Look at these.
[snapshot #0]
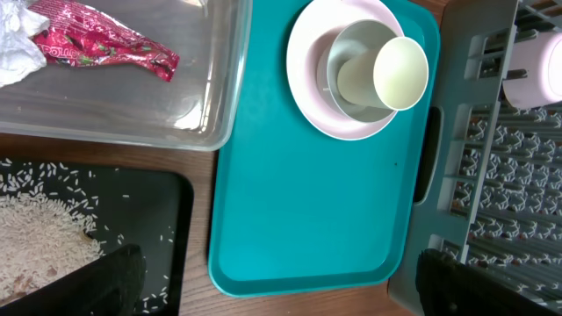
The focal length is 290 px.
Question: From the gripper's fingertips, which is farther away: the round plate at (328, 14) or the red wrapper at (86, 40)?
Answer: the round plate

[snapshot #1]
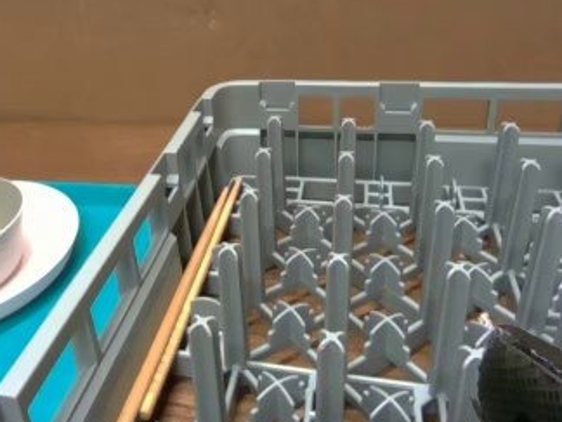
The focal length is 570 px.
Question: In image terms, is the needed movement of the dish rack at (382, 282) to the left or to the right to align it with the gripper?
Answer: left

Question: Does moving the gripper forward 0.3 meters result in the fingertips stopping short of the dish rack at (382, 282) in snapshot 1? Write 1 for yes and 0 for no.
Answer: 0

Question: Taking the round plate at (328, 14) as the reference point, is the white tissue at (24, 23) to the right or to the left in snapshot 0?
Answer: left

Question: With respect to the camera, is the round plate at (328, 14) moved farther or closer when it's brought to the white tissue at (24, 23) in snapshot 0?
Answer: closer

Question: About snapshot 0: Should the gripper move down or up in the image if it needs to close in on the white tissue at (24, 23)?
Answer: up

